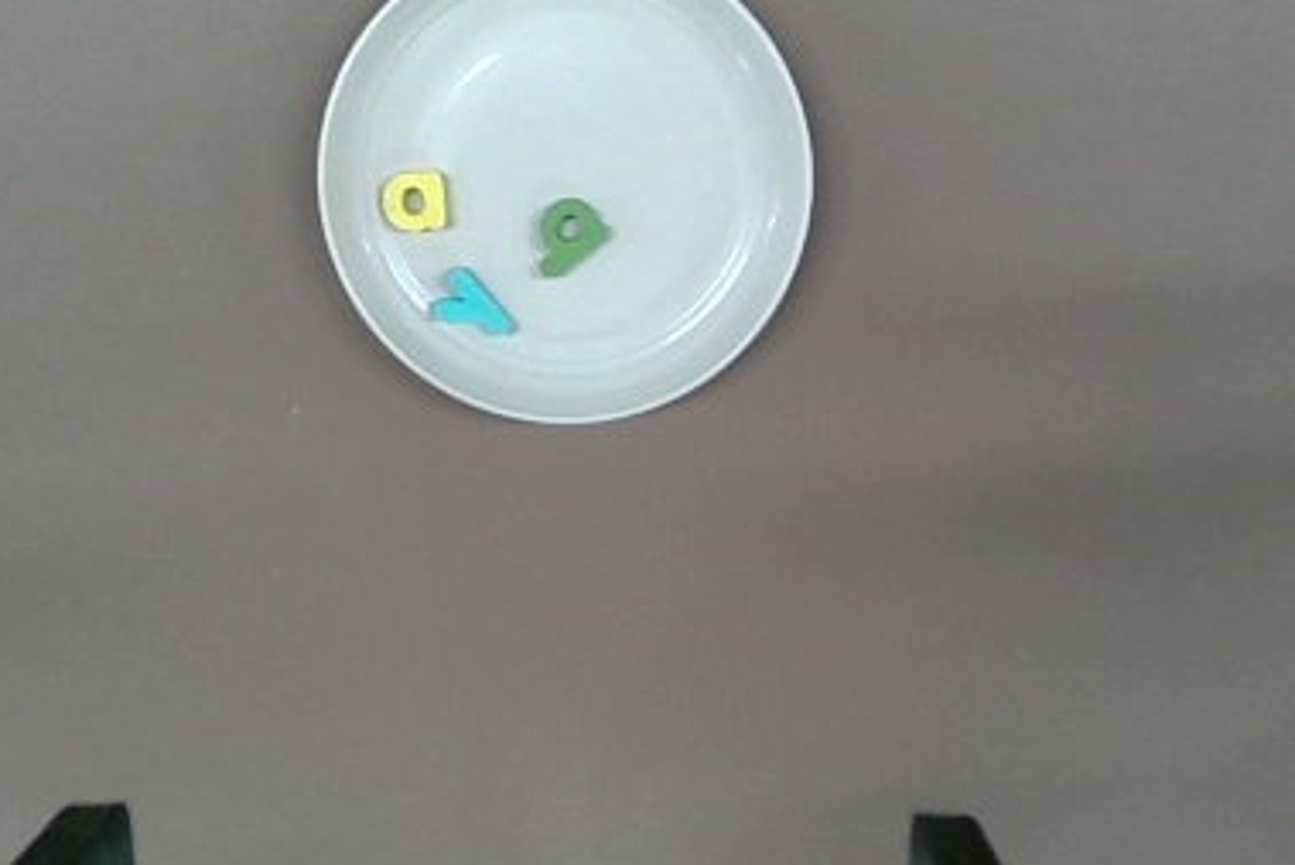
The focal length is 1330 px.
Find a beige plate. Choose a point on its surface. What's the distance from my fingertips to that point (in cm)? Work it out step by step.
Where the fingertips would meet: at (533, 846), depth ≈ 16.4 cm
Beige plate: at (613, 52), depth ≈ 53.4 cm
Forward = object depth - fingertip depth = 53.4 - 16.4 = 37.0 cm
Right of the fingertips ≈ 0.8 cm
Down from the fingertips ≈ -18.5 cm
Distance = √(forward² + right² + down²) = √(37.0² + 0.8² + (-18.5)²) = 41.4 cm
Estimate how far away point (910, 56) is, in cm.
54.2
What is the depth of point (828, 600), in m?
0.600
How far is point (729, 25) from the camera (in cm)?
52.1
